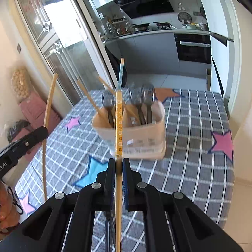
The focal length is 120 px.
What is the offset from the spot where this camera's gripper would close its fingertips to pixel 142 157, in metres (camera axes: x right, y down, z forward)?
(0.052, 0.038, 0.172)

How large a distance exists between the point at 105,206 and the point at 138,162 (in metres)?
0.253

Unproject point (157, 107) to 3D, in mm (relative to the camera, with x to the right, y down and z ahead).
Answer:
(70, -40, 255)

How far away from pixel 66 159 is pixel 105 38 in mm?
2334

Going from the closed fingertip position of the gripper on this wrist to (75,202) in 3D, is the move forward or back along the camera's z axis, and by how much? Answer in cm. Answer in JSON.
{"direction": "back", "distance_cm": 6.5}

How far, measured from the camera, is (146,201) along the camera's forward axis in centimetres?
6.2

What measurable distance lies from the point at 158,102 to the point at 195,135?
16.5cm

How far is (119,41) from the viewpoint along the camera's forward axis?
1.737 metres

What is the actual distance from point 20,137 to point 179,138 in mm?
1631

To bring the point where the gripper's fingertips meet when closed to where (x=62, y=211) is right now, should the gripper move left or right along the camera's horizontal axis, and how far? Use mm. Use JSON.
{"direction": "left", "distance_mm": 30}

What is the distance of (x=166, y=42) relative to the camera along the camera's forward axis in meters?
1.393

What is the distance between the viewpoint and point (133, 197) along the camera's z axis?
0.228 feet

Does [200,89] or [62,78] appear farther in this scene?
[200,89]

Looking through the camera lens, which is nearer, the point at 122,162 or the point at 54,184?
the point at 122,162

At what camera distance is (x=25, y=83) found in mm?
997

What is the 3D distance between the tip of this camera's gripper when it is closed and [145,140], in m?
0.133

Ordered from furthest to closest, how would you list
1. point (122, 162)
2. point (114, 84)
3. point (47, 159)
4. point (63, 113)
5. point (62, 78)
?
1. point (63, 113)
2. point (62, 78)
3. point (114, 84)
4. point (47, 159)
5. point (122, 162)

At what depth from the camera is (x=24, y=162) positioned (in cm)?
107.6

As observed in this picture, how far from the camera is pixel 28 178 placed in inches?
14.23

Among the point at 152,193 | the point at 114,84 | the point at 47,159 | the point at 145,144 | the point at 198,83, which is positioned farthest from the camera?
the point at 198,83

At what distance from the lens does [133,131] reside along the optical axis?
0.748ft

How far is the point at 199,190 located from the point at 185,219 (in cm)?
23.0

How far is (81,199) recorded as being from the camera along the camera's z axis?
2.32 inches

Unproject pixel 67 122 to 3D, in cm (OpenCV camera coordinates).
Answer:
(-30.2, -1.8, 56.2)

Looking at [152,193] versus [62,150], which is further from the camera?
[62,150]

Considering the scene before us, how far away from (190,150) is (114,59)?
94.0 cm

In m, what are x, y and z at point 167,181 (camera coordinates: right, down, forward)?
(0.099, 0.130, 0.247)
